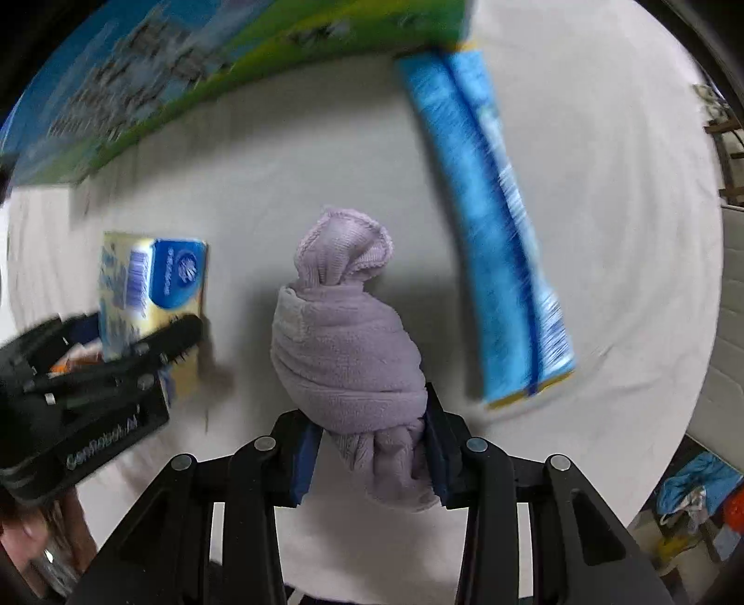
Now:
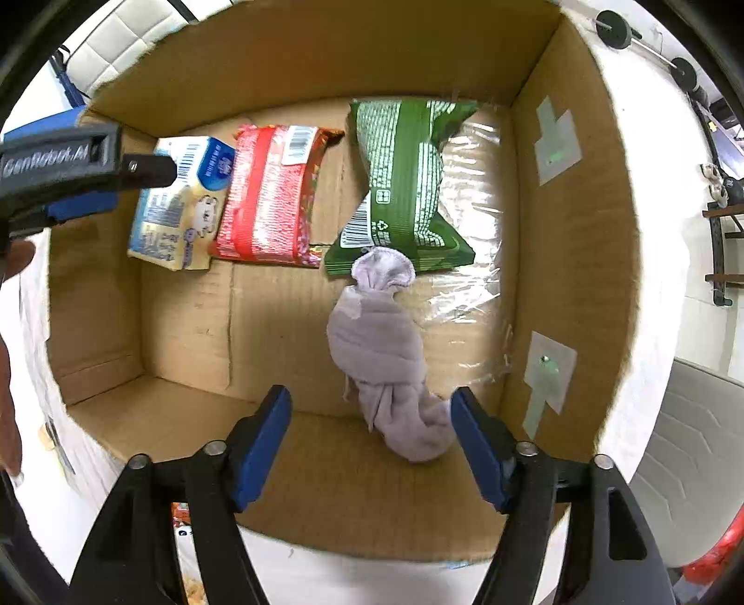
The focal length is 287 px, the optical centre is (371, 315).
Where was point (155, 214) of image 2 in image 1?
moved
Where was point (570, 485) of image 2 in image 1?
on the gripper
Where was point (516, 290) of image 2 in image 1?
out of view
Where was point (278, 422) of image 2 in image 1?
on the gripper
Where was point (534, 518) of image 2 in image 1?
on the gripper
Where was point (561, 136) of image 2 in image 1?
out of view
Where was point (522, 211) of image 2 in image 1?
out of view
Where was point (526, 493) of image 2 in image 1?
on the gripper
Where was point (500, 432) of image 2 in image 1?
on the gripper
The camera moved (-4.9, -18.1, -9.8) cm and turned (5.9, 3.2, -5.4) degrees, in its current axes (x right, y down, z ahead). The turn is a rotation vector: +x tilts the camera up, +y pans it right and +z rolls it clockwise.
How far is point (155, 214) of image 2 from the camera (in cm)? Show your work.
Same point in image 1: it moved, so can't triangulate
Depth ≈ 14.1 cm
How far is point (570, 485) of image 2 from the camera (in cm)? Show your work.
Same point in image 1: it moves with the camera, so can't triangulate
Depth ≈ 5.8 cm
